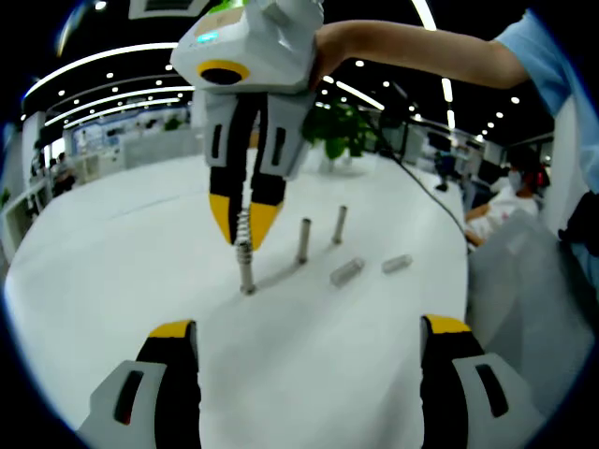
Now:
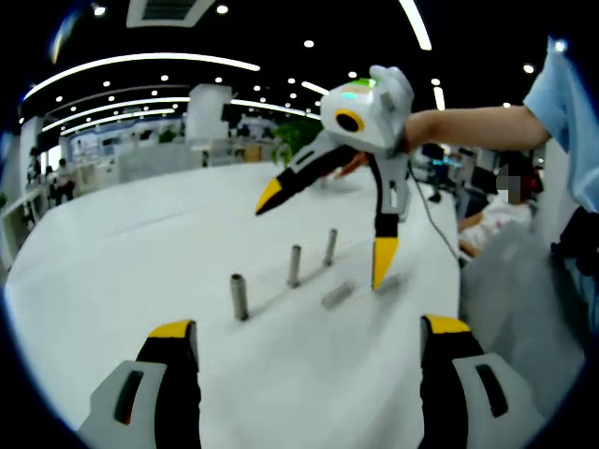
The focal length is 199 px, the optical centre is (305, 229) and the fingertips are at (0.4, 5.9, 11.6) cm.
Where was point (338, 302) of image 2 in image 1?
[346, 280]
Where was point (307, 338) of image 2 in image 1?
[315, 315]
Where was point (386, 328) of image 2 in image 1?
[395, 310]
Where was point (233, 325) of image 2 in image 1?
[238, 299]
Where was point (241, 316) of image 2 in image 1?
[247, 288]
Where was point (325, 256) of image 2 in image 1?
[334, 233]
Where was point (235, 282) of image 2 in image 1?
[242, 251]
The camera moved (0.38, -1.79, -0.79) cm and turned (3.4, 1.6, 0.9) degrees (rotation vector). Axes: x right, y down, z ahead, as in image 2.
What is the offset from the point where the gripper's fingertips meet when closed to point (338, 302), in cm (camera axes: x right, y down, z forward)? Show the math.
In image 1: (346, 280)
Lens distortion: too large to triangulate
Estimated depth: about 23.5 cm
Right of the camera: about 4.1 cm
Down from the camera: about 9.1 cm
Offset = (right, down, depth) - fingertips = (4.1, 9.1, 23.5) - (0.4, 5.9, 11.6) = (3.7, 3.2, 11.9) cm
Between the fingers? no
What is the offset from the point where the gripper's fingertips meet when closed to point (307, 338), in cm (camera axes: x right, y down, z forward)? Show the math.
In image 1: (315, 315)
Lens distortion: too large to triangulate
Estimated depth: about 18.2 cm
Right of the camera: about 0.2 cm
Down from the camera: about 11.1 cm
Offset = (right, down, depth) - fingertips = (0.2, 11.1, 18.2) - (0.4, 5.9, 11.6) = (-0.2, 5.2, 6.6) cm
Between the fingers? no
